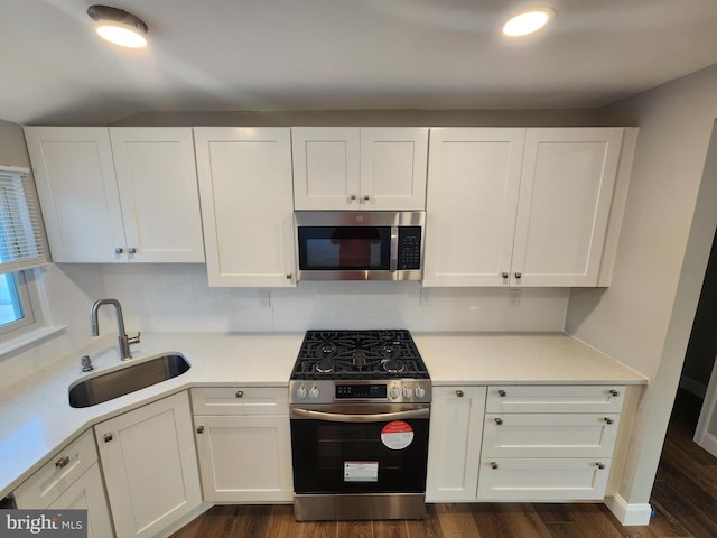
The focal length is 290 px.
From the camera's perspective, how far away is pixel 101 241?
5.42ft

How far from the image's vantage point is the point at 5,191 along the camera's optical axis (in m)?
1.47

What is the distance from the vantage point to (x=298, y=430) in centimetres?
152

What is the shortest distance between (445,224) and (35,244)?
2302mm

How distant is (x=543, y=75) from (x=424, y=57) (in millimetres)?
622

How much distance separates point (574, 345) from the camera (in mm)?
1899

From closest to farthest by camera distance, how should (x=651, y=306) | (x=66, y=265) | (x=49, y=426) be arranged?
(x=49, y=426) < (x=651, y=306) < (x=66, y=265)

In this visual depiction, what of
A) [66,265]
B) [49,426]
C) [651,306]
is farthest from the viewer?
[66,265]

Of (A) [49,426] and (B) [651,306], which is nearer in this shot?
(A) [49,426]

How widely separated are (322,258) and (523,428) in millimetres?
1482

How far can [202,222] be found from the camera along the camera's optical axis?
5.43 ft

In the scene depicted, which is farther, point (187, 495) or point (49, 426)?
point (187, 495)

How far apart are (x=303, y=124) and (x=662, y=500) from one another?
326 centimetres

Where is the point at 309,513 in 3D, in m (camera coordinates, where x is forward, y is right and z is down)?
(1.65, -0.28, 1.41)

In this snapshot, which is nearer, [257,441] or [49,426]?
[49,426]

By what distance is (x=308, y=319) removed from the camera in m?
2.06

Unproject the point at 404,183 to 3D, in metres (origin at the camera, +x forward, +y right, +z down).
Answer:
(1.59, 0.26, -0.48)

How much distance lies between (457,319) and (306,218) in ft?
4.26

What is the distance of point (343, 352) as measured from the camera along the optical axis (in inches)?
69.4

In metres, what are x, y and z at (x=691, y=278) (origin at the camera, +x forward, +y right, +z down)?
(1.35, 1.58, 0.05)

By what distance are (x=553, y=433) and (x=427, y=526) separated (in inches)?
35.4

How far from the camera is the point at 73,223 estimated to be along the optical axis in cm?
162

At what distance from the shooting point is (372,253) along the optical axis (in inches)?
64.4
